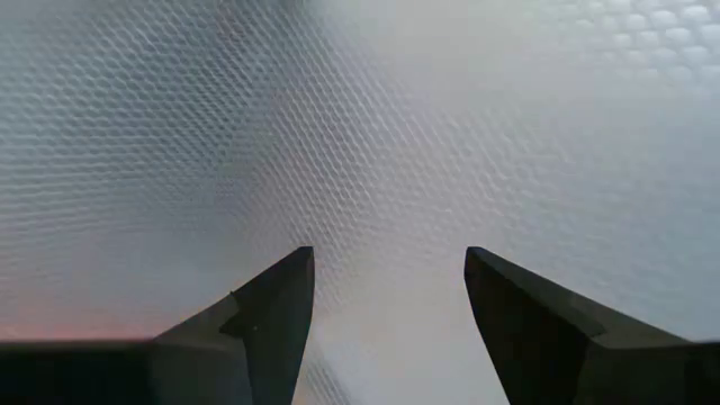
The spot at pixel (x=541, y=305) lies at roughly 7.0 cm from the camera.
Judging by eye, the spot at pixel (x=488, y=254) is 9.8 cm from the camera.
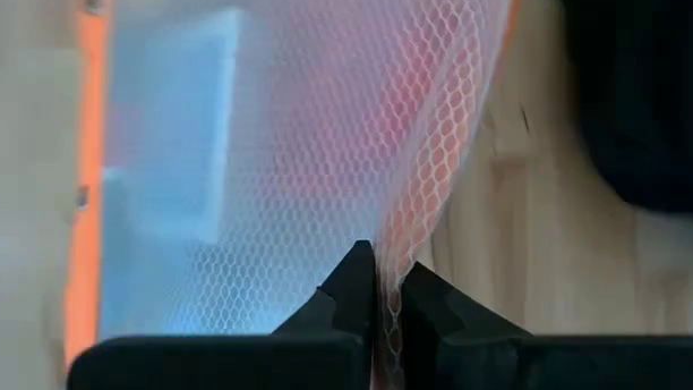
The spot at pixel (x=555, y=324) lies at roughly 22.8 cm from the camera.
Judging by eye, the spot at pixel (x=681, y=321) is 23.0 cm from the camera.
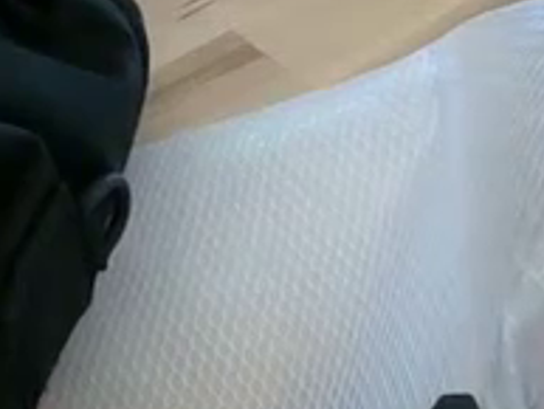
The spot at pixel (x=336, y=4) lies at roughly 35.3 cm from the camera.
Judging by eye, the spot at pixel (x=201, y=167) is 27.4 cm from the camera.
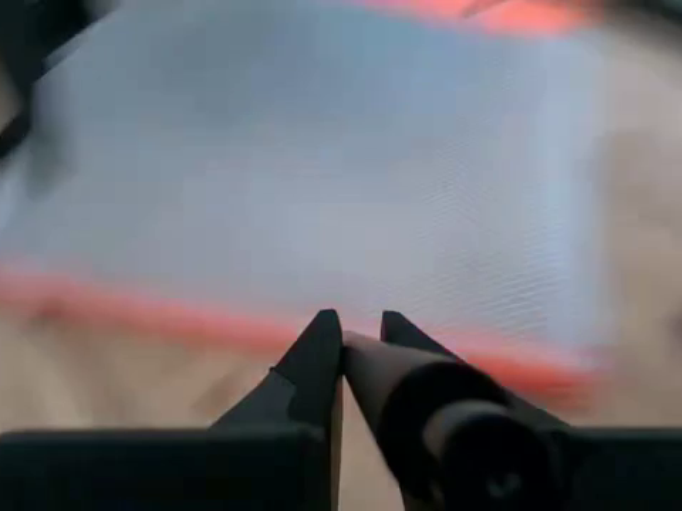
The spot at pixel (x=218, y=339) lies at roughly 23.0 cm from the camera.
Judging by eye, the spot at pixel (x=63, y=176) is 29.0 cm from the camera.
